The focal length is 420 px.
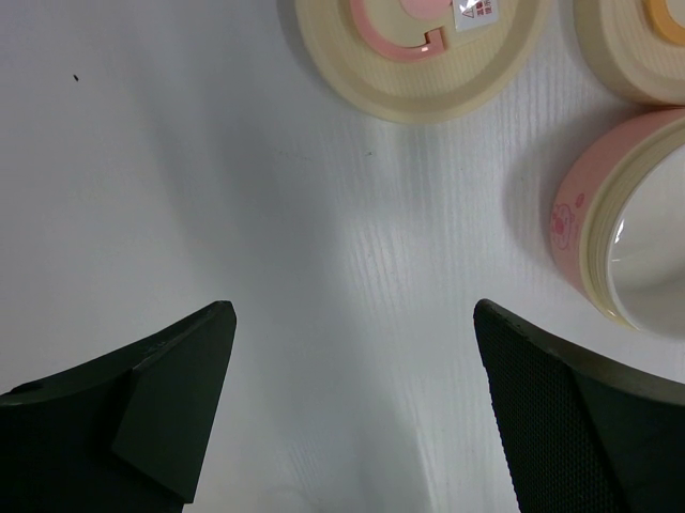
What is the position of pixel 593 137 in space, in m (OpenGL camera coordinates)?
(0.133, 0.065, -0.224)

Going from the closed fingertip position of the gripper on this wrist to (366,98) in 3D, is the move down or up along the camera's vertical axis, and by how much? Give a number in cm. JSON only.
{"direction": "up", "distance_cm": 9.6}

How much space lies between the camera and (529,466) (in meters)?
0.103

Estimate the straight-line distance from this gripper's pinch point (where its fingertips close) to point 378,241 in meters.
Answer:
0.098

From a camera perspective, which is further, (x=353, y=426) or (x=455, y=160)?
(x=353, y=426)

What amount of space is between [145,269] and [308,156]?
11.7cm

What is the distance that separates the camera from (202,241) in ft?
0.781

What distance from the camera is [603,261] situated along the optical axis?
7.63 inches

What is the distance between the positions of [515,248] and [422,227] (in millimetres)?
58

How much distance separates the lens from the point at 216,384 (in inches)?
5.19

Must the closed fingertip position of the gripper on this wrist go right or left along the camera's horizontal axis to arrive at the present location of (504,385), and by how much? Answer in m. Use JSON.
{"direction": "right", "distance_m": 0.044}

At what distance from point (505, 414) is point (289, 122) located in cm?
16.9

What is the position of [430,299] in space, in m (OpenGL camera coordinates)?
(0.051, -0.026, -0.257)

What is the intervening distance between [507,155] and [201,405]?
19.4cm

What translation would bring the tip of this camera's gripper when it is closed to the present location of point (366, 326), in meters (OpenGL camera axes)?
(0.011, -0.024, -0.113)

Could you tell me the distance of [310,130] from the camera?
218 mm

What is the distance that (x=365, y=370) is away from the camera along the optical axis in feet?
0.900

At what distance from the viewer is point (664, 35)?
19.4 centimetres

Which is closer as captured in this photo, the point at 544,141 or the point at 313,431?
the point at 544,141

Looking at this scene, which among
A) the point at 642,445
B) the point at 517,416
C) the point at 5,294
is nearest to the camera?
the point at 642,445

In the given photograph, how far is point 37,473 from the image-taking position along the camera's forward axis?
6.2 centimetres

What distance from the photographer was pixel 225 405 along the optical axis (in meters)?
0.280

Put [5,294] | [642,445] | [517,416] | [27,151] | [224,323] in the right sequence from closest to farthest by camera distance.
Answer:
[642,445] < [517,416] < [224,323] < [27,151] < [5,294]

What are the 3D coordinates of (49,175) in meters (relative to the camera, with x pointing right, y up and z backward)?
(-0.160, 0.044, -0.222)

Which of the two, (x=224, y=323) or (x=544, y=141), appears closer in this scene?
(x=224, y=323)

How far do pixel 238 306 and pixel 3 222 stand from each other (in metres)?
0.136

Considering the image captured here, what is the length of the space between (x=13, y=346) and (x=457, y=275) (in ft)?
0.916
